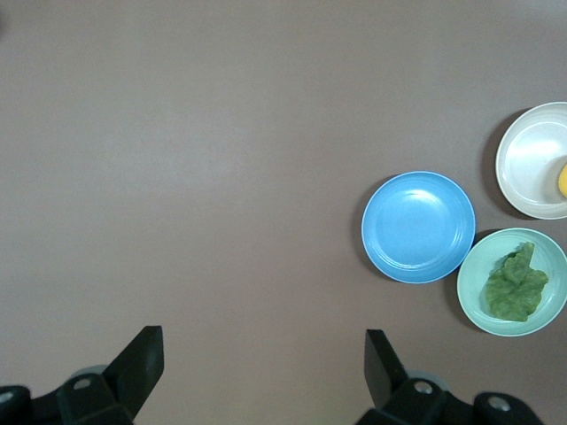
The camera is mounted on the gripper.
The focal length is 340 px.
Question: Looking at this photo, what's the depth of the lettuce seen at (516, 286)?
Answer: 60.3 centimeters.

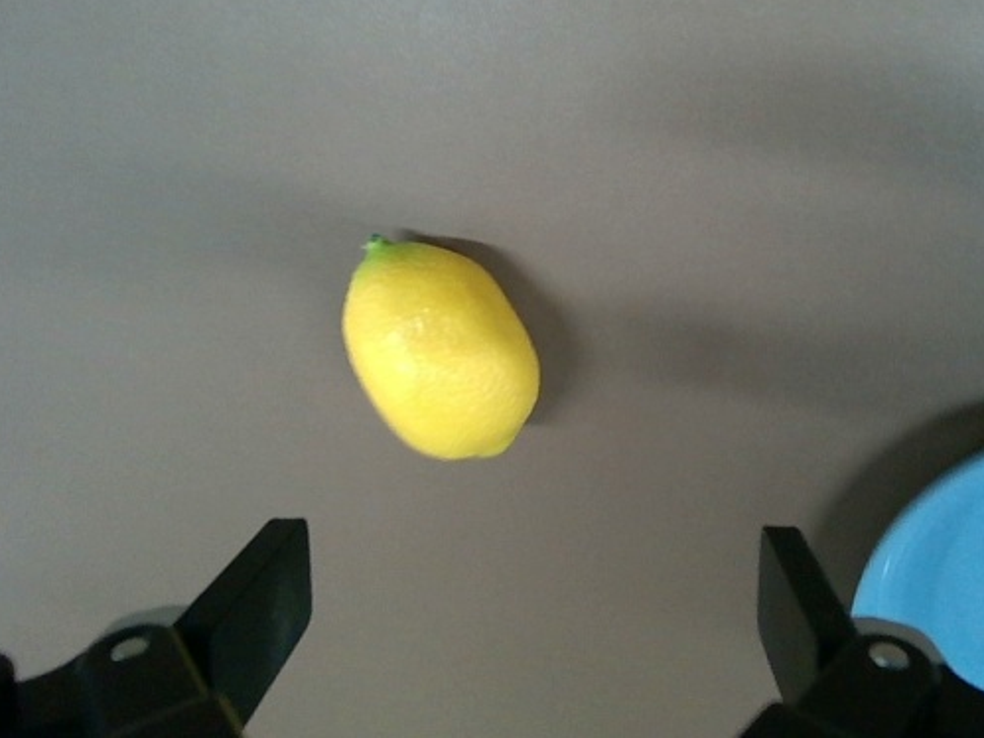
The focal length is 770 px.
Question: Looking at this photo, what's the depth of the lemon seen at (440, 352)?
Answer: 26.4 centimeters.

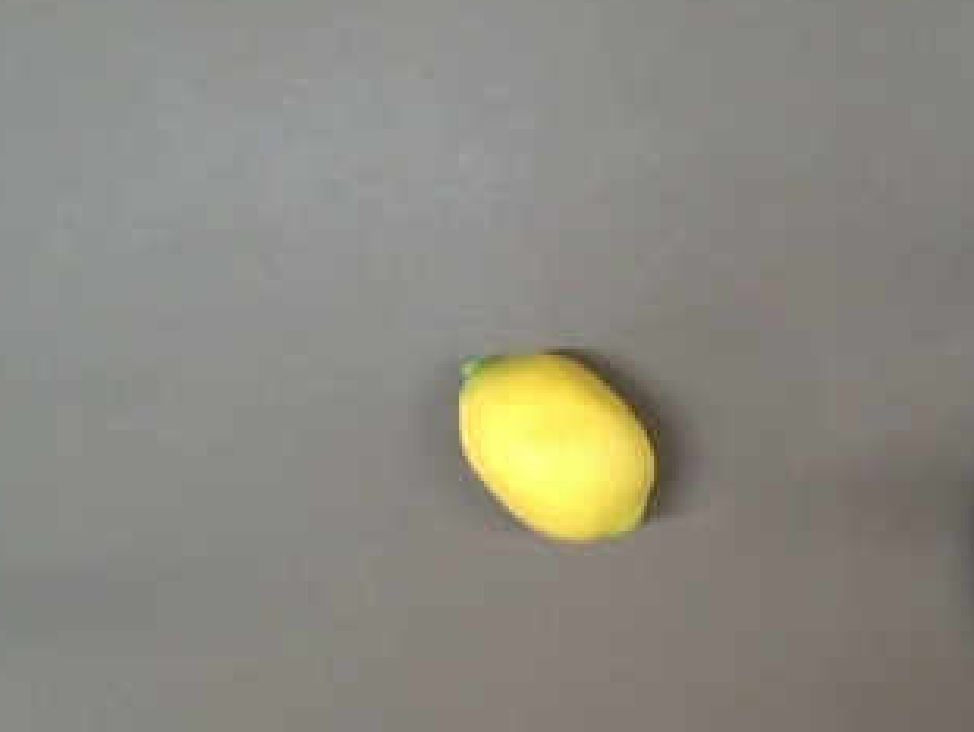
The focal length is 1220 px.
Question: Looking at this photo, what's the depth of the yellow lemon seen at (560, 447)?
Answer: 46.2 centimeters.

